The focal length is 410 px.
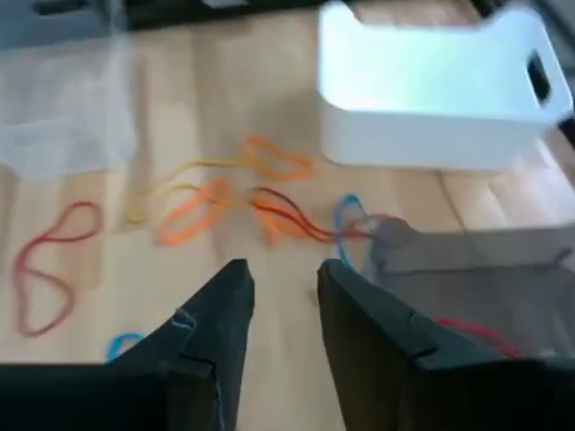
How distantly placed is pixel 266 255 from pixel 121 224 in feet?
0.44

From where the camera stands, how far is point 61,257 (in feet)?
1.10

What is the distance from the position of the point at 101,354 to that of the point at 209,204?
5.98 inches

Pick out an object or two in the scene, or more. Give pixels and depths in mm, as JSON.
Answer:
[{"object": "smoky basket", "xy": [504, 282], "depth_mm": 337}]

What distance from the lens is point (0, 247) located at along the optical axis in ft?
1.11

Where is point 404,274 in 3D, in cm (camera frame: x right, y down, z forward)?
(9.3, 4.7, 33.9)

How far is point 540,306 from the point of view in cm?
32.9

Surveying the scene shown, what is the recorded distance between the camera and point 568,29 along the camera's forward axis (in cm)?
185.7

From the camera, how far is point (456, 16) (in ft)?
1.67

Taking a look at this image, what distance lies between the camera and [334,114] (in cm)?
33.2

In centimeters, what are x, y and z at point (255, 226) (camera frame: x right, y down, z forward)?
(-2.9, 1.0, 35.8)

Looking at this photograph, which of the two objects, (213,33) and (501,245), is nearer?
(501,245)

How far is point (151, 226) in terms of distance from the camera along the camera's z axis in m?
0.35

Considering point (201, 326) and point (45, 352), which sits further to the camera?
point (45, 352)

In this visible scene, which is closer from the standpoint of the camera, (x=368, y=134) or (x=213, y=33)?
(x=368, y=134)

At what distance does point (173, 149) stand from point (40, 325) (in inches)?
7.73

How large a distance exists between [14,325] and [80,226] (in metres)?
0.10

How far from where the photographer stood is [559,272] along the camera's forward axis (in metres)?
0.34
